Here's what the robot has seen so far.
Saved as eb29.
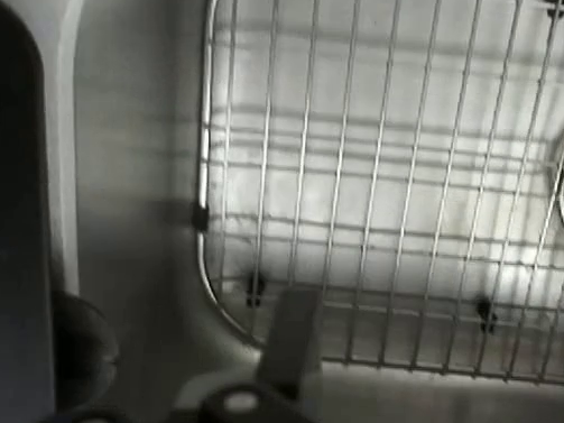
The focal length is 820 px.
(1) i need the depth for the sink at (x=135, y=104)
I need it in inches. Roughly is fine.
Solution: approx. 19 inches
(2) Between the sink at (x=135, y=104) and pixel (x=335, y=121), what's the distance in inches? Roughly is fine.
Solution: approx. 7 inches
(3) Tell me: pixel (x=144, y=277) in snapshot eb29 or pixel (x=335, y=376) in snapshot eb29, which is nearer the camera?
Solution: pixel (x=144, y=277) in snapshot eb29
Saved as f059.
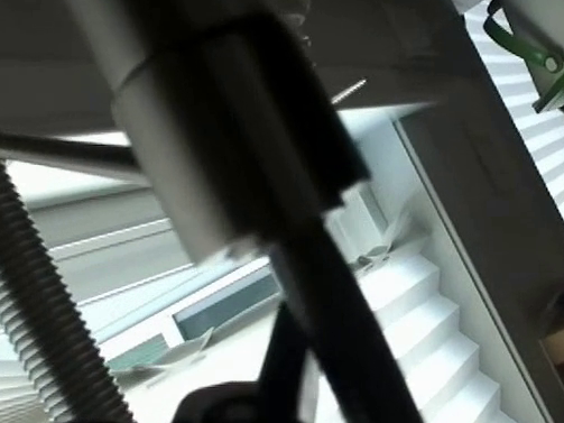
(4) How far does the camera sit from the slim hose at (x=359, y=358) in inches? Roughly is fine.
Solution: approx. 6 inches
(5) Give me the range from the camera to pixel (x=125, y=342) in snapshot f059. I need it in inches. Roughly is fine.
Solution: approx. 26 inches
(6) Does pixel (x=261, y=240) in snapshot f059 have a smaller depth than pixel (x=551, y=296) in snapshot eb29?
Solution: yes
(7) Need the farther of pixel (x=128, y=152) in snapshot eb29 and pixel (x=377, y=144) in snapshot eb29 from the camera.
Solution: pixel (x=377, y=144) in snapshot eb29
